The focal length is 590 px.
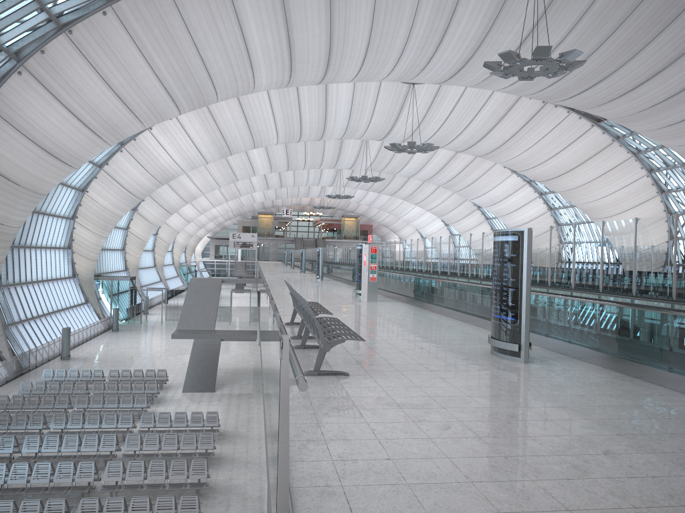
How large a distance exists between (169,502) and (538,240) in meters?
10.2

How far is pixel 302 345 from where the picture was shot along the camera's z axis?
8.95 meters

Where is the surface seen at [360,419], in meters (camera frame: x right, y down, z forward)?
(0.16, 1.42, 5.18)

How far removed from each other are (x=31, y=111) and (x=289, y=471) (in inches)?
1056

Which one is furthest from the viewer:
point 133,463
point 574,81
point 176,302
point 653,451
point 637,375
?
point 176,302

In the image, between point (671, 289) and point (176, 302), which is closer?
point (671, 289)

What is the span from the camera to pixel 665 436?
4.90 meters

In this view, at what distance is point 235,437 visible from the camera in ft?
67.4

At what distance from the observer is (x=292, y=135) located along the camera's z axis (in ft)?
161

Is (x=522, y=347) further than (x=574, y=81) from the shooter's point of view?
No

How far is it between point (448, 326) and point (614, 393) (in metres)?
5.96

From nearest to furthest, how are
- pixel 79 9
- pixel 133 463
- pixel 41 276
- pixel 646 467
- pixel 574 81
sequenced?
pixel 646 467, pixel 133 463, pixel 79 9, pixel 574 81, pixel 41 276

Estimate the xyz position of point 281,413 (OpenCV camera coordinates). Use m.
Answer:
(-0.26, 0.67, 2.54)

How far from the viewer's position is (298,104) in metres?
44.5

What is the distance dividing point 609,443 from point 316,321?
3.29m

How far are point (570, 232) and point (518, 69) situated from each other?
14.2 m

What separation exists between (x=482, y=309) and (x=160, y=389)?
19.3 m

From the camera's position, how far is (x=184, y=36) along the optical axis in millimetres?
26038

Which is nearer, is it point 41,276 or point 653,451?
point 653,451

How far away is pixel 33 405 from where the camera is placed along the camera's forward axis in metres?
22.0

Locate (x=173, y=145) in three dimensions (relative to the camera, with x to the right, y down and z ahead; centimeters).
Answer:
(-1270, -833, 4461)

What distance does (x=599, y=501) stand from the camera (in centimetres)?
353

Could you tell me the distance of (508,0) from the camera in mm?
27188
